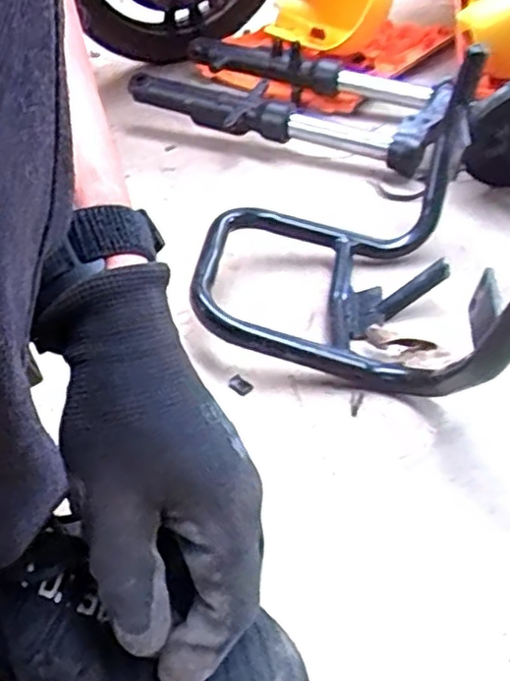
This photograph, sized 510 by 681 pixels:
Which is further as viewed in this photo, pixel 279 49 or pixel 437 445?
pixel 279 49

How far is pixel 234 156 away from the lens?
83.4 cm

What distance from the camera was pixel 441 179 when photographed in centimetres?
63.1

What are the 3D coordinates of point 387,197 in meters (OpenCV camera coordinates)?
(0.133, -0.144, 0.720)

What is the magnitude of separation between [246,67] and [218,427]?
2.499 ft

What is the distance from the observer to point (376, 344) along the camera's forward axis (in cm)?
54.2

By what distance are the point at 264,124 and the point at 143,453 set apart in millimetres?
602

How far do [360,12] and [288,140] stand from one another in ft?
0.845

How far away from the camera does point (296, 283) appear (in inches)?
24.66

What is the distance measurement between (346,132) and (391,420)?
402 mm

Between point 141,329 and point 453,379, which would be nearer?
point 141,329

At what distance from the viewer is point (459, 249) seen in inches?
26.36

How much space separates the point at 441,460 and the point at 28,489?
0.319m

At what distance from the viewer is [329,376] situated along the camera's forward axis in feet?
1.703

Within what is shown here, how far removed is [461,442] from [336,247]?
225 mm

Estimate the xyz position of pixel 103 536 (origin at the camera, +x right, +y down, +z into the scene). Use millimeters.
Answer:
(-56, 73, 253)

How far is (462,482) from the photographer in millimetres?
451

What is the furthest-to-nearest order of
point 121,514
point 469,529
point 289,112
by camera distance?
point 289,112, point 469,529, point 121,514

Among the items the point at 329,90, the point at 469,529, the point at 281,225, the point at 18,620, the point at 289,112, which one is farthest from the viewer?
the point at 329,90

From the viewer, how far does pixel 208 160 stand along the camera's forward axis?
84.2 centimetres

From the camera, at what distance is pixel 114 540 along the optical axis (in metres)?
0.253

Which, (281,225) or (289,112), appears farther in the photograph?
(289,112)

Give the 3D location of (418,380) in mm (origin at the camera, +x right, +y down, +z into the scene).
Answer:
(112, 28, 490)
